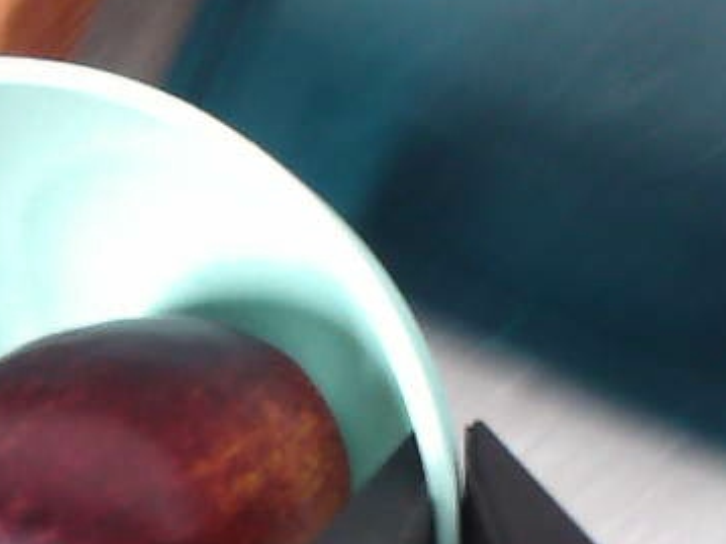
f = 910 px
At which pixel can you see the plum, and how far away, in mm? Not visible? Then just say n/a. -> (x=98, y=512), 108 mm
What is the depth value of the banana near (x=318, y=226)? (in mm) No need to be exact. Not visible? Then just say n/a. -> n/a
